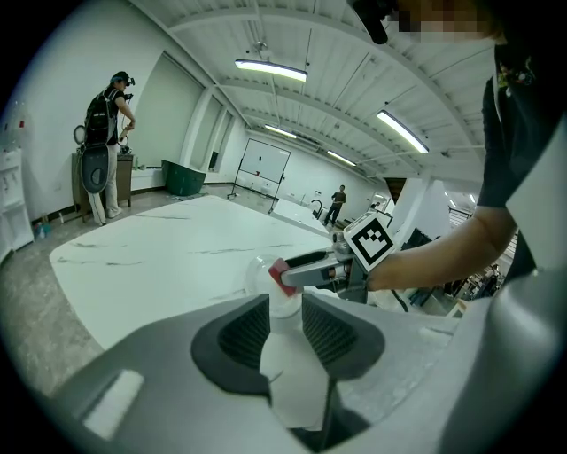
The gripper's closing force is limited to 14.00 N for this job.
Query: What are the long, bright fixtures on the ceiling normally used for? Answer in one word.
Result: Lighting
Query: please estimate depth for the spot @ [253, 270]
Answer in meters.
Result: 0.28 m
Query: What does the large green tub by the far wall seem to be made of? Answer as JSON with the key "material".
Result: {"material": "plastic"}
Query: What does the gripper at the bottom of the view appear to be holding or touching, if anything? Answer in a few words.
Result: a clear, rounded object
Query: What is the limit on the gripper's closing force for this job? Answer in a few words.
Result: 14.00 N
